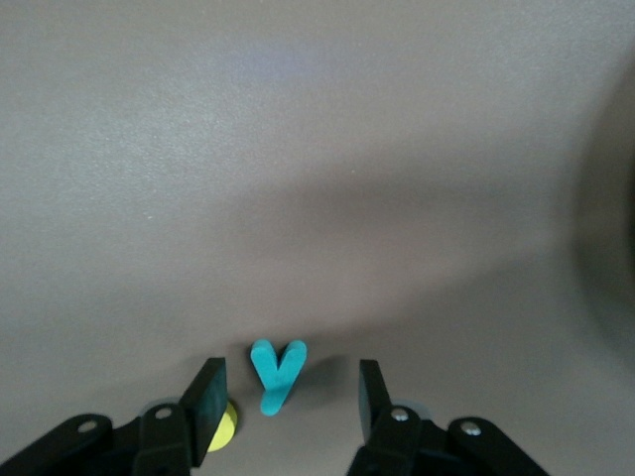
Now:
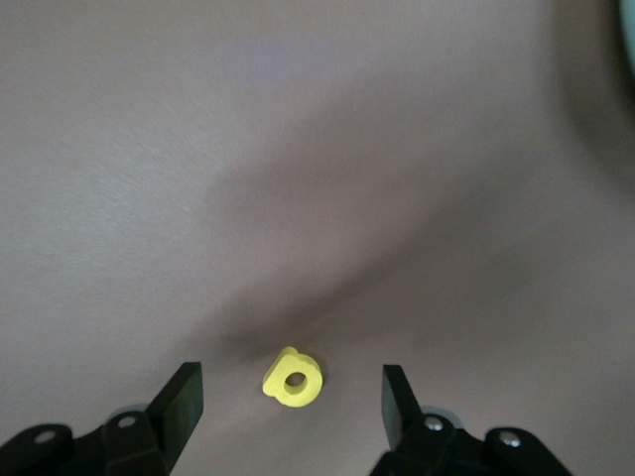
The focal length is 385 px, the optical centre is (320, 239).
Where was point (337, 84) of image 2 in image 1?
[343, 141]
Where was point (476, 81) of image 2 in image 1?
[489, 184]
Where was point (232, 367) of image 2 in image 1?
[148, 388]
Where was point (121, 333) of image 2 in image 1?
[45, 318]
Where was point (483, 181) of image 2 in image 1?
[463, 287]
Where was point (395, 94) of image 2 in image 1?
[400, 170]
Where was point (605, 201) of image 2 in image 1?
[584, 347]
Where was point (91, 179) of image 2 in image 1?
[62, 156]
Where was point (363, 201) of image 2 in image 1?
[332, 267]
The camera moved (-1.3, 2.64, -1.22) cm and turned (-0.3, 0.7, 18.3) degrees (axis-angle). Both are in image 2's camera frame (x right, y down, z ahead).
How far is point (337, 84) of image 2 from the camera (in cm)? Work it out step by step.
Match in image 1: (343, 141)
Lens distortion: small
Corrected for the turn = (343, 141) rotated by (0.3, -0.7, -18.3) degrees = (306, 137)
Parallax in y = 137 − 84 = 53 px
Pixels from centre = 137 − 239 = -102 px
Depth = (focal length × move down − pixels from centre × move ahead) / parallax = (385 × 2.64 − (-102) × (-1.22)) / 53 = (1016.4 − 124.44) / 53 = 891.96 / 53 = 16.8 cm
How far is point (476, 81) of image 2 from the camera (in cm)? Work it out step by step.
Match in image 1: (489, 184)
Lens distortion: small
Corrected for the turn = (489, 184) rotated by (0.3, -0.7, -18.3) degrees = (458, 133)
Parallax in y = 133 − 81 = 52 px
Pixels from centre = 133 − 239 = -106 px
Depth = (focal length × move down − pixels from centre × move ahead) / parallax = (385 × 2.64 − (-106) × (-1.22)) / 52 = (1016.4 − 129.32) / 52 = 887.08 / 52 = 17.1 cm
